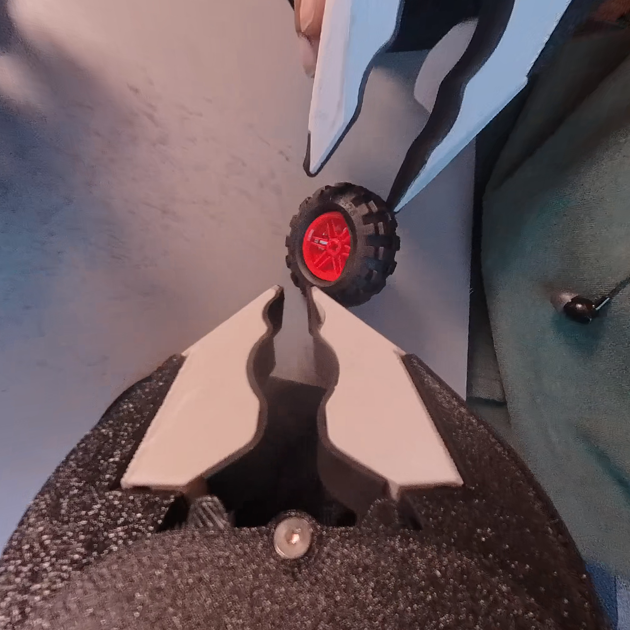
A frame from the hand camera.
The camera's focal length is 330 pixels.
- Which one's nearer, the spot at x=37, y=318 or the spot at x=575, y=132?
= spot at x=37, y=318
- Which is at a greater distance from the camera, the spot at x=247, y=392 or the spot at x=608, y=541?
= spot at x=608, y=541
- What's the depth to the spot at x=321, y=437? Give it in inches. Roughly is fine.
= 3
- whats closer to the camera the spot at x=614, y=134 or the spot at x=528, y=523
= spot at x=528, y=523
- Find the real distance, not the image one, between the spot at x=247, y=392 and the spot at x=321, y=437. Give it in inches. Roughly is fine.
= 1
